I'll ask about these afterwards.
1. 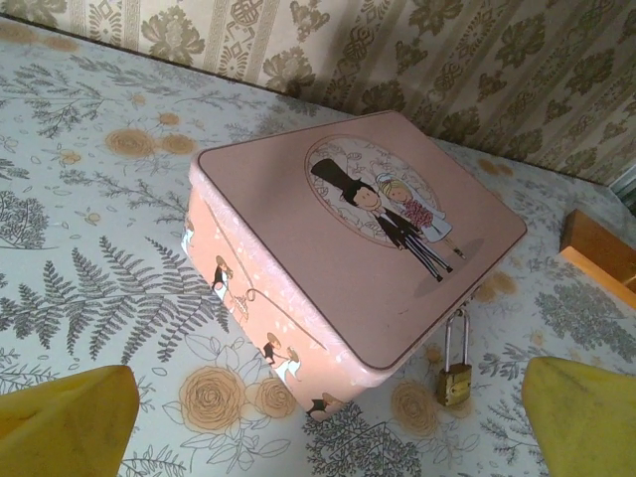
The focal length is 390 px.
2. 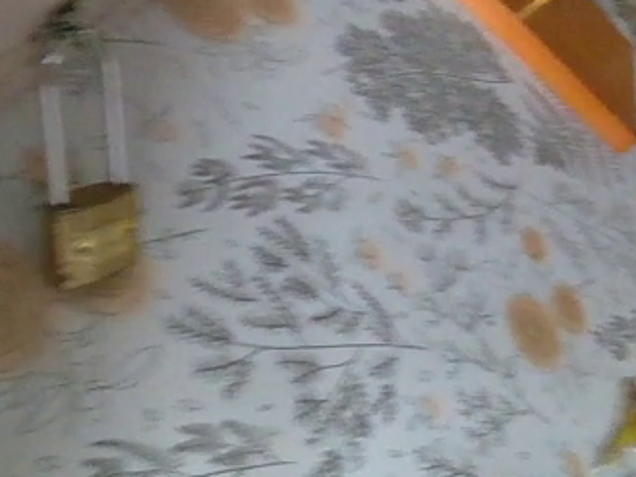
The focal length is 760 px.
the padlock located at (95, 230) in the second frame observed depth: 215 millimetres
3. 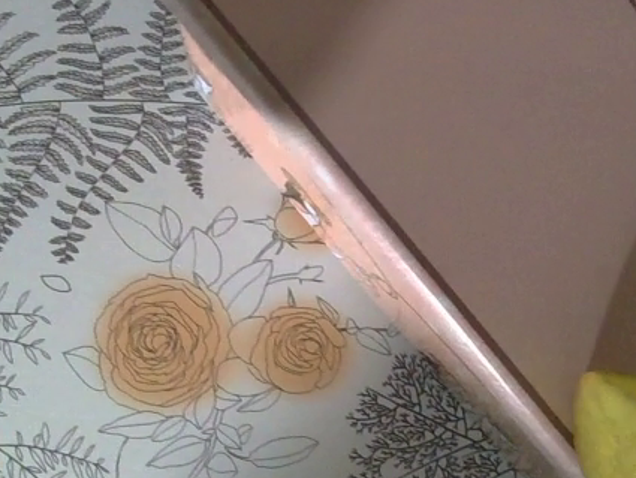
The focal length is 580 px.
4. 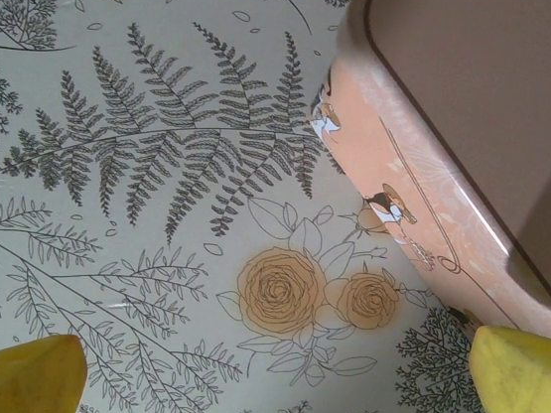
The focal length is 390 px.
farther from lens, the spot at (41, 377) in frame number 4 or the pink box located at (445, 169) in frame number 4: The pink box located at (445, 169) in frame number 4
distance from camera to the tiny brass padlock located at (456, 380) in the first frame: 290 millimetres
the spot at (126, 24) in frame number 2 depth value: 287 millimetres
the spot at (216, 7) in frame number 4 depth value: 182 millimetres
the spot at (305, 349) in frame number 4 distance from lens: 177 millimetres
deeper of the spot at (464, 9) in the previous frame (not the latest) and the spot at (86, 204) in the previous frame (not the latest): The spot at (86, 204) in the previous frame (not the latest)
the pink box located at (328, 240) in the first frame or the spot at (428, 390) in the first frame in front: The pink box located at (328, 240) in the first frame
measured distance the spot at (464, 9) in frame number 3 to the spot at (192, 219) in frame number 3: 105 millimetres
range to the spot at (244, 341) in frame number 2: 258 millimetres
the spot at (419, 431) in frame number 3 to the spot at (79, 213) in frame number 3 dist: 122 millimetres
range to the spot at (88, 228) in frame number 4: 173 millimetres
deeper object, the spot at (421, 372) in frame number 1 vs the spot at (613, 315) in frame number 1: The spot at (613, 315) in frame number 1
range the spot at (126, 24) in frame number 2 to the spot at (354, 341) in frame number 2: 149 millimetres
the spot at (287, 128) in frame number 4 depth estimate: 181 millimetres
